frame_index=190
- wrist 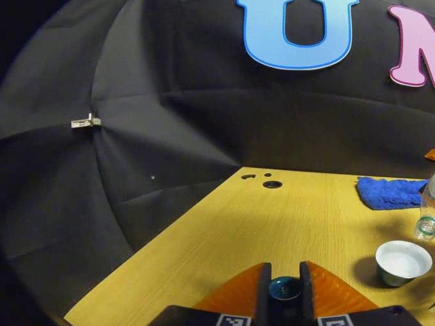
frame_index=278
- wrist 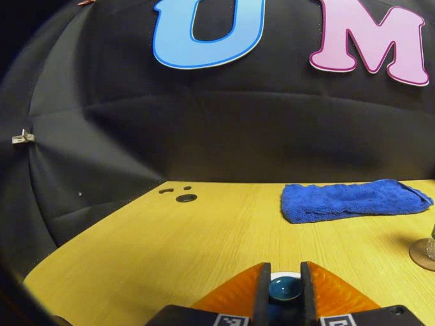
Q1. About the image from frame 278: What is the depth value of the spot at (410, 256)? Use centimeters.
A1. 15.4 cm

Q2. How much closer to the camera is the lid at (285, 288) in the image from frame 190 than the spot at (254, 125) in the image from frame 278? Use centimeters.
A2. 39.1 cm

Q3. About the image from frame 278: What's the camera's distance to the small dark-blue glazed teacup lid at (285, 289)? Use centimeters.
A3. 9.5 cm

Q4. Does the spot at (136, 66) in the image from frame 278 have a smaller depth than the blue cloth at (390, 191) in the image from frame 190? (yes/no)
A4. no

